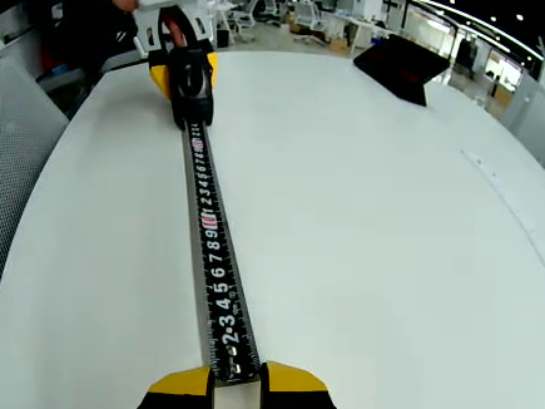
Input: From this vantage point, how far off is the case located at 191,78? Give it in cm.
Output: 25.4 centimetres.
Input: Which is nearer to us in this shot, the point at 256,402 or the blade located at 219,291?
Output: It looks like the point at 256,402 is nearer.
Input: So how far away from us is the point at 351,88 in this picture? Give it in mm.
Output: Somewhere near 409 millimetres.
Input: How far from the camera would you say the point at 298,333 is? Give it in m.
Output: It's 0.134 metres away.
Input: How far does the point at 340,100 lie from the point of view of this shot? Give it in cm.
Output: The depth is 35.8 centimetres.
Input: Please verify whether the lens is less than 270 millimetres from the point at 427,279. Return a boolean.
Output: True
